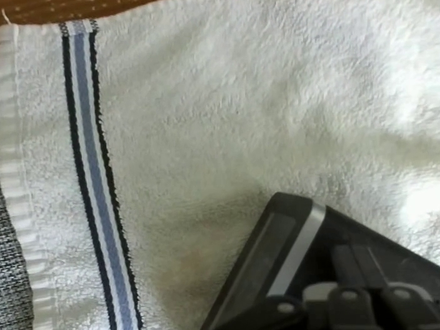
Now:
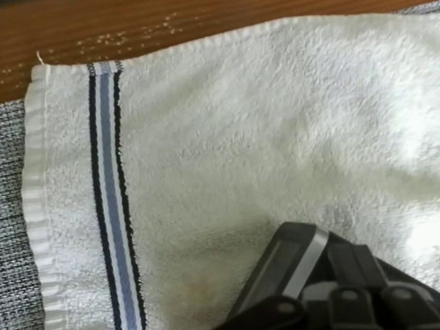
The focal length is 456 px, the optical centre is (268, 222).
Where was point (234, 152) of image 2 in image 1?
[222, 118]
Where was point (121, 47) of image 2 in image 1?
[94, 3]
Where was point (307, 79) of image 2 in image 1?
[297, 38]
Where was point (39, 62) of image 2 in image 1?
[5, 21]
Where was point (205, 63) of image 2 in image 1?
[188, 21]
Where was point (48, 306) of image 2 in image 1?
[35, 284]
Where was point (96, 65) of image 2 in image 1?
[69, 24]
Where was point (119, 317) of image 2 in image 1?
[109, 293]
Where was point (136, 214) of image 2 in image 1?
[122, 186]
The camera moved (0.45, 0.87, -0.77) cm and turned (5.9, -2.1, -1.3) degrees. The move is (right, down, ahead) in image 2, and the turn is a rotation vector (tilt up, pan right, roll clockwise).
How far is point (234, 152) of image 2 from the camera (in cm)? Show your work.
Match in image 1: (222, 118)
Lens distortion: small
With the camera's turn undone = (222, 118) rotated by (-5.9, 2.1, 1.3) degrees = (241, 166)
Disparity in y = 166 - 152 = 14 px
Pixels from centre = 166 - 222 = -56 px
Depth = (focal length * move down - pixels from centre * move ahead) / disparity = (456 * 0.87 - (-56) * (-0.77)) / 14 = (396.72 - 43.12) / 14 = 353.6 / 14 = 25.3 cm
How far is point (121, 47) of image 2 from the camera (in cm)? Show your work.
Match in image 1: (94, 3)
Lens distortion: small
With the camera's turn undone = (94, 3) rotated by (-5.9, 2.1, 1.3) degrees = (124, 57)
Disparity in y = 57 - 47 = 10 px
Pixels from centre = 57 - 222 = -165 px
Depth = (focal length * move down - pixels from centre * move ahead) / disparity = (456 * 0.87 - (-165) * (-0.77)) / 10 = (396.72 - 127.05) / 10 = 269.67 / 10 = 27.0 cm
